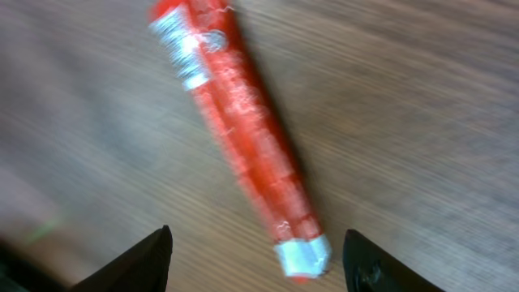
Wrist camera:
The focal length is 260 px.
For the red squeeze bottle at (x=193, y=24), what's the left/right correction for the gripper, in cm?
2.5 centimeters left

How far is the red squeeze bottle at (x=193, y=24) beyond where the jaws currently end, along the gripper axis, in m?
0.042 meters

